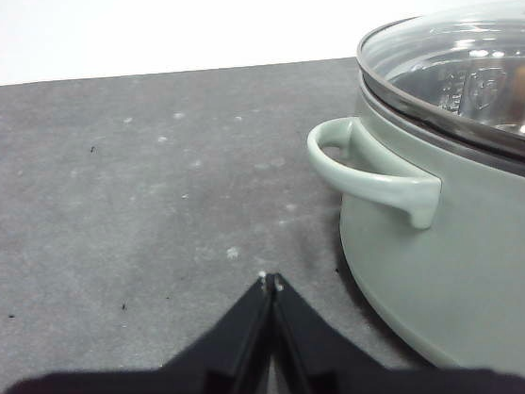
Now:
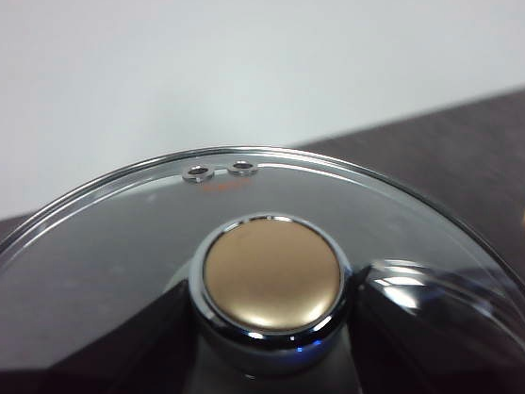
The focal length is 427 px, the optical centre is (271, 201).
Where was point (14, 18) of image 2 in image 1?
out of view
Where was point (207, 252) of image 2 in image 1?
moved
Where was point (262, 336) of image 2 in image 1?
moved
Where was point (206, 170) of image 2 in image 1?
out of view
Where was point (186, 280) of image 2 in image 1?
moved
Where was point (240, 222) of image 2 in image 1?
moved
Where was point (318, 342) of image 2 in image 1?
moved
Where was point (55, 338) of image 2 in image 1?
out of view
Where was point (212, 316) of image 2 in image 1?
moved
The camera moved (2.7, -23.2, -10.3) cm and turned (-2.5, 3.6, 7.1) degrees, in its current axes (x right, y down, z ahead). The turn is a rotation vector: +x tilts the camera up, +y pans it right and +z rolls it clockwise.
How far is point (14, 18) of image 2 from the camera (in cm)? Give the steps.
In image 1: out of view, so can't triangulate
Estimated depth ≈ 56.6 cm
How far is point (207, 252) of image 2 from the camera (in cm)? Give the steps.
In image 1: it moved, so can't triangulate
Estimated depth ≈ 11.3 cm
